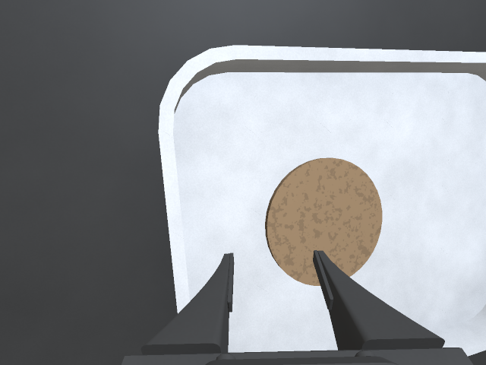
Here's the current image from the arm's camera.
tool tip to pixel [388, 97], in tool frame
0.09m to the right; 0.05m up; 0.11m forward
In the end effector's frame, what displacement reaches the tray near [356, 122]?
0.07m to the right; 0.03m up; 0.10m forward
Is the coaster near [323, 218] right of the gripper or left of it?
right
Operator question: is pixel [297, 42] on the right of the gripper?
yes
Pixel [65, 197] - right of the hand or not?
no
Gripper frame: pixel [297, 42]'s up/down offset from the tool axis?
0.08m up
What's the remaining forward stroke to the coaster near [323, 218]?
around 0.06m
